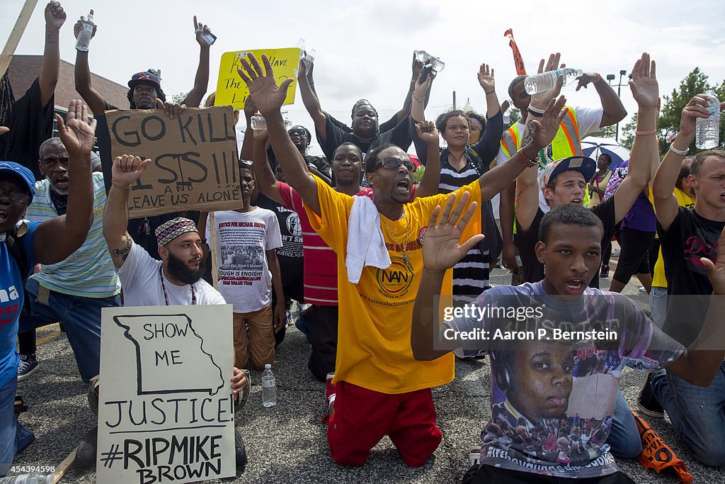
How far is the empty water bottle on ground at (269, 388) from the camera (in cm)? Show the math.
Endpoints: (268, 363), (269, 407)
Actual span ≈ 35.8 cm
Apparent span = √((269 − 268)² + (407 − 363)²) = 44 px
Focal length ≈ 490 px
Depth = focal length × actual span ÷ apparent span = 490 × 35.8 ÷ 44 = 398.7 cm
